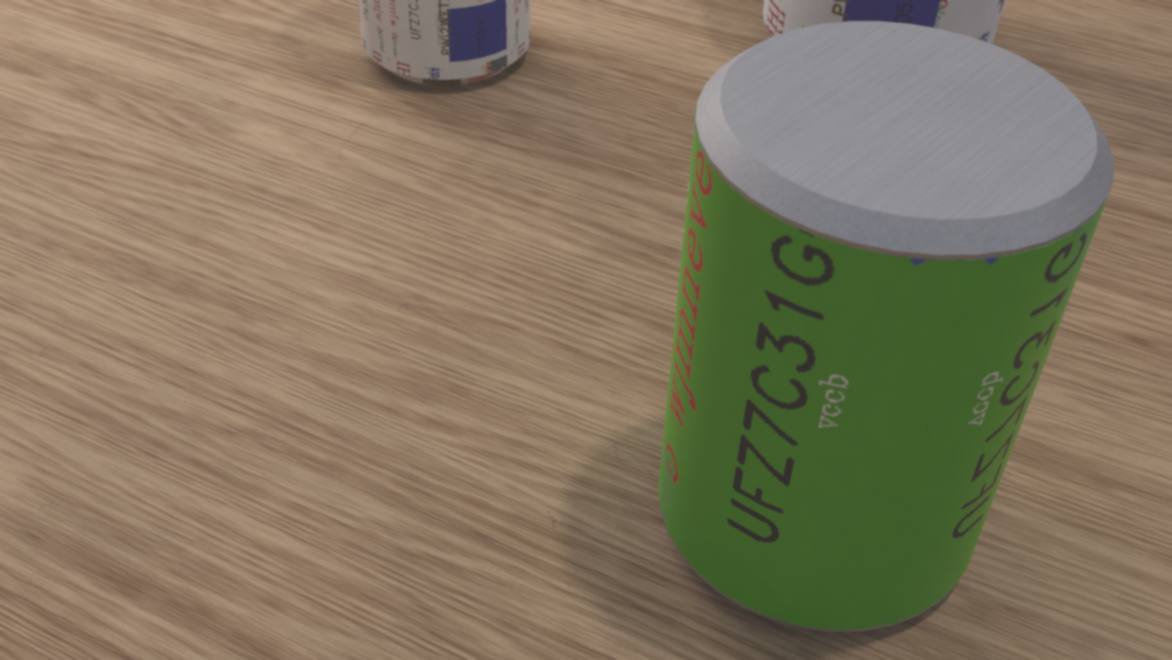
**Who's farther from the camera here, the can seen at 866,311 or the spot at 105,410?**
The spot at 105,410.

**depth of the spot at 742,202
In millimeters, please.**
205 mm.

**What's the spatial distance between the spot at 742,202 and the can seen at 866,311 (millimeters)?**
28 mm.

